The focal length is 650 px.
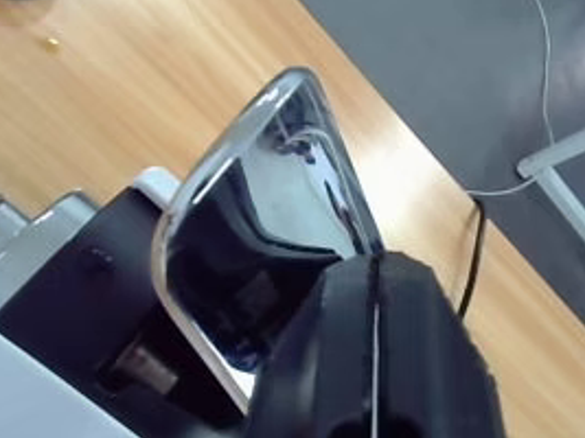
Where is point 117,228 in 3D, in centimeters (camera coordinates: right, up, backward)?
(-4.3, -0.3, -16.6)

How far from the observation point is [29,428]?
5.77 inches

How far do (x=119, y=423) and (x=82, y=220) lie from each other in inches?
2.14

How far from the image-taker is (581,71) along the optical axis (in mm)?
2192

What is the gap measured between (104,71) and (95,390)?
11.94 inches

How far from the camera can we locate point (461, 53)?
1.858 metres

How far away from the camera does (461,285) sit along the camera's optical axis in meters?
0.518

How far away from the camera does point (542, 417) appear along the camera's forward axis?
520mm

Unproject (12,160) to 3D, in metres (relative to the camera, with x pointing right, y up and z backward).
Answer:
(-0.149, 0.030, -0.368)

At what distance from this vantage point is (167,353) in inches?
6.36

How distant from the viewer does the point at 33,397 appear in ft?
0.477

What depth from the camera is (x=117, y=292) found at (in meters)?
0.160

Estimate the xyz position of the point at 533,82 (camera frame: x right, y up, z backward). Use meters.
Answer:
(0.740, 0.419, -2.014)

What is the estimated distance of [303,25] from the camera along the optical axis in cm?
51.7

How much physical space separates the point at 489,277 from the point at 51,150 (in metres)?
0.351

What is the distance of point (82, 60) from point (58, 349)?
11.68 inches
